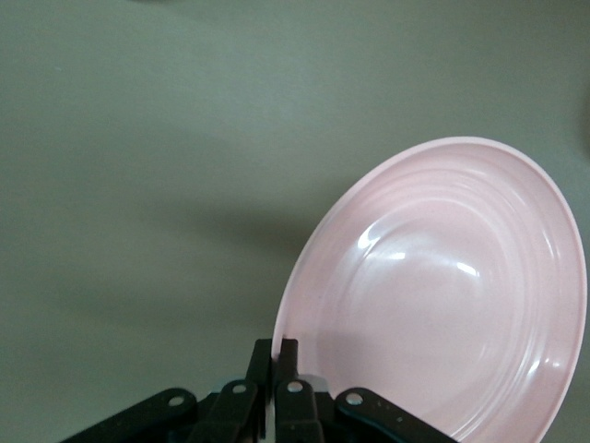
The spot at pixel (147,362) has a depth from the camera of 40 centimetres.
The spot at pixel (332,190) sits 37 centimetres from the camera.
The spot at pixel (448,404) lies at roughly 21 centimetres from the camera.
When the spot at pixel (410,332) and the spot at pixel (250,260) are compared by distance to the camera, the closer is the spot at pixel (410,332).
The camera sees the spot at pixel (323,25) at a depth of 34 centimetres.
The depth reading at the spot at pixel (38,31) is 33 centimetres.
